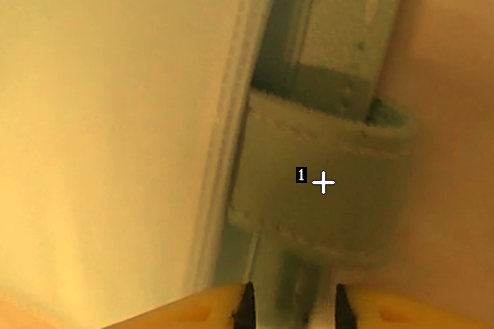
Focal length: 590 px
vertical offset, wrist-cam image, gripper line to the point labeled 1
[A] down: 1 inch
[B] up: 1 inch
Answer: B
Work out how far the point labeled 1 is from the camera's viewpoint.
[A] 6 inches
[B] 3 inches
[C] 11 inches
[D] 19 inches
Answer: B
